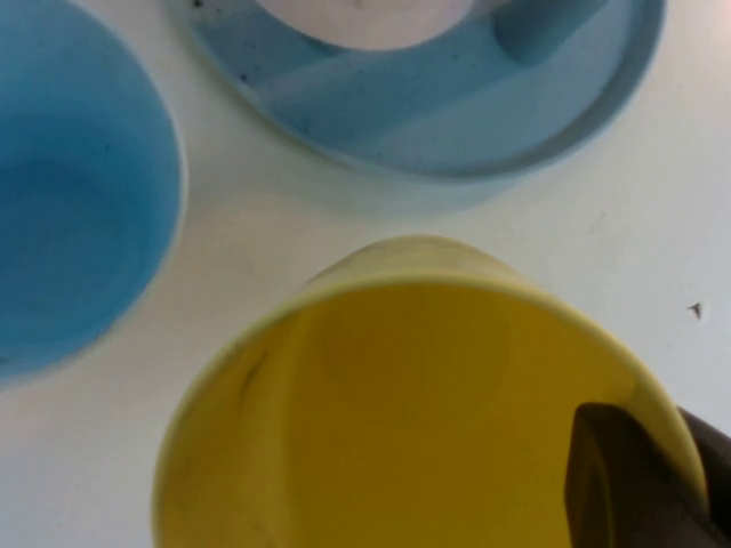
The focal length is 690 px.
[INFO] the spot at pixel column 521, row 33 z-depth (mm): 266
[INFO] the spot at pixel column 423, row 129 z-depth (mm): 273
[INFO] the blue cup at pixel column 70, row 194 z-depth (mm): 238
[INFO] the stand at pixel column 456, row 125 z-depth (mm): 276
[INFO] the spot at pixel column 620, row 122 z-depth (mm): 292
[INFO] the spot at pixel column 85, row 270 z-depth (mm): 238
